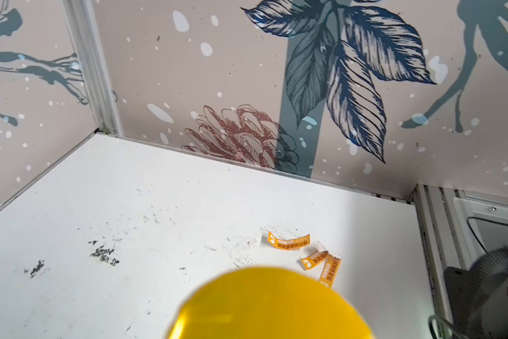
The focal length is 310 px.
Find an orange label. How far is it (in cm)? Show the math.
Position in the image: (293, 243)
Opposite edges: (268, 239), (309, 243)
Apparent size = √((309 - 268)² + (243 - 239)²) = 41 px
Actual size ≈ 6.7 cm
Depth = focal length × actual size / apparent size = 310 × 6.7 / 41 = 50.7 cm
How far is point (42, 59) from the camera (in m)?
0.578
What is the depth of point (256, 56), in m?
0.554
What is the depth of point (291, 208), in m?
0.567
